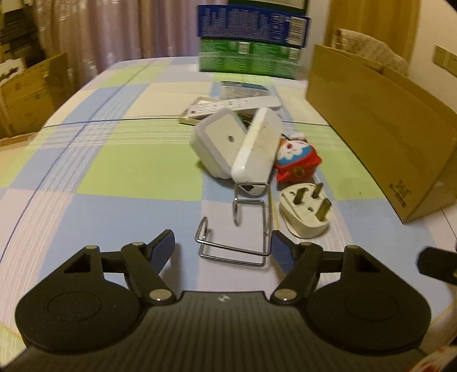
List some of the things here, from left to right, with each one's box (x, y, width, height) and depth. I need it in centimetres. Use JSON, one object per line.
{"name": "white remote control", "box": [185, 96, 97, 22], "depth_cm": 31.1}
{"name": "white plastic device", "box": [190, 109, 57, 70], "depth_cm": 20.7}
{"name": "metal wire stand", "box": [195, 182, 77, 85], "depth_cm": 17.8}
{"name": "blue box", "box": [197, 5, 114, 43], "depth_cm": 40.6}
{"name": "green box", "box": [199, 52, 101, 27], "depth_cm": 48.3}
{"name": "green box", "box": [200, 39, 101, 22], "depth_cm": 45.6}
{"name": "white plastic device", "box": [231, 107, 52, 88], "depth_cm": 20.5}
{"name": "red toy figurine", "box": [275, 134, 47, 49], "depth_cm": 20.0}
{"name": "white plastic device", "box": [279, 183, 53, 55], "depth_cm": 17.8}

